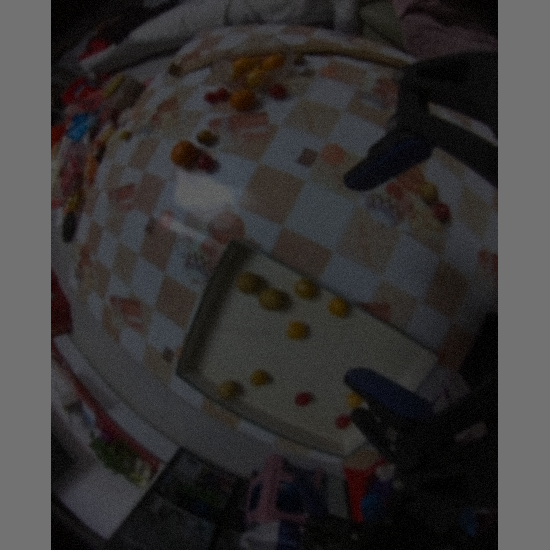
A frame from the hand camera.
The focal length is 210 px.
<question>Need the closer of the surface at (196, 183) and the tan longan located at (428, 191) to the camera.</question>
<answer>It looks like the tan longan located at (428, 191) is nearer.</answer>
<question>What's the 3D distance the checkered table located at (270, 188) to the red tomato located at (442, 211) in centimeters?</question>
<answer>About 21.7cm, straight-line.</answer>
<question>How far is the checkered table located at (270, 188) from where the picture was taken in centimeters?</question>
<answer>I'd estimate 24.1cm.</answer>
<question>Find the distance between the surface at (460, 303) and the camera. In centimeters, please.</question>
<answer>That's 22.0cm.</answer>
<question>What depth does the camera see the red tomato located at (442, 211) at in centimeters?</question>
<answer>Maybe 19.8cm.</answer>
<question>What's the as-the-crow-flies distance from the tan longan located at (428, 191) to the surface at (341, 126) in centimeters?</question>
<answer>Somewhere around 13.9cm.</answer>
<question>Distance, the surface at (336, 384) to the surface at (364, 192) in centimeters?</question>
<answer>Best guess: 24.5cm.</answer>
